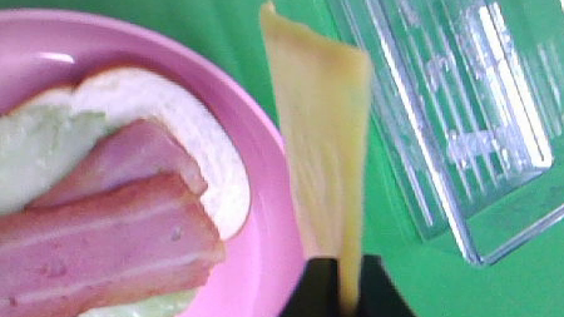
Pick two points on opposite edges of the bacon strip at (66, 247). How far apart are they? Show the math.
Real span ≈ 4.1 cm
Edges: (56, 206), (83, 311)
Span in the image = √((83 − 56)² + (311 − 206)²) = 108 px
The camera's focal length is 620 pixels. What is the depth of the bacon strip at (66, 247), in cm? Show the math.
Depth = focal length × real span ÷ span in the image = 620 × 4.1 ÷ 108 = 23.5 cm
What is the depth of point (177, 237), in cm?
25.2
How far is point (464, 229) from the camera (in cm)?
30.7
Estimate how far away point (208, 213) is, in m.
0.26
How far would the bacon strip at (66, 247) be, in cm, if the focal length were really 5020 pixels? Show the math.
Depth = focal length × real span ÷ span in the image = 5020 × 4.1 ÷ 108 = 190.6 cm
